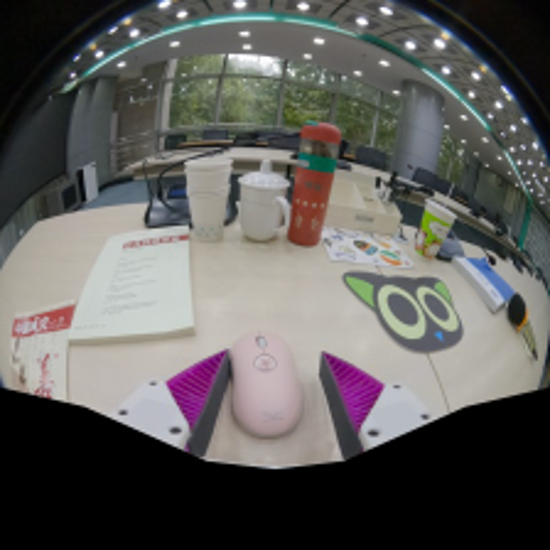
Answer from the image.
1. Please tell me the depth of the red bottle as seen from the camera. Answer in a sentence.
Seen from the camera, the red bottle lies at a depth of 28.3 centimeters.
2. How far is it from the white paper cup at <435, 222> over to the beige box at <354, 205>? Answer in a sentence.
Measured point to point, the white paper cup at <435, 222> and the beige box at <354, 205> are 20.7 centimeters apart.
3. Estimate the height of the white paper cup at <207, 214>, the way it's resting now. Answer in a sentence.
The white paper cup at <207, 214> rises 8.1 centimeters from the work surface.
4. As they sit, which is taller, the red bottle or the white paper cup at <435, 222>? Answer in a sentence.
The one that's taller is the red bottle.
